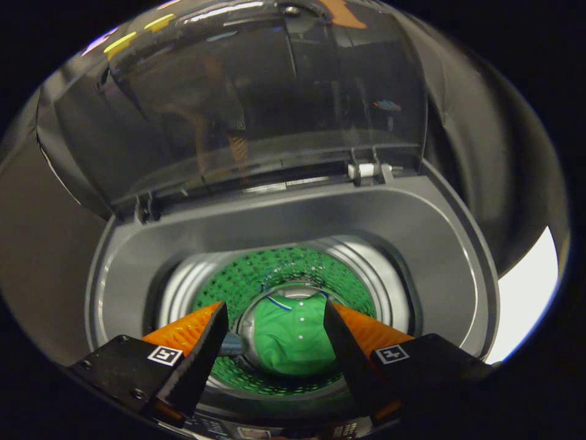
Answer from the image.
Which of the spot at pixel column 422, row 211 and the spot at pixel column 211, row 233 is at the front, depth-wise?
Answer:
The spot at pixel column 422, row 211.
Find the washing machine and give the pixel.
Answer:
column 433, row 244
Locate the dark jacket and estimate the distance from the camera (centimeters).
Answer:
No dark jacket in this image.
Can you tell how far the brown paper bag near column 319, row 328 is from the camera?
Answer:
No brown paper bag in view.
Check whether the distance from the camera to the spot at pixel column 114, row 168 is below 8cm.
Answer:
No.
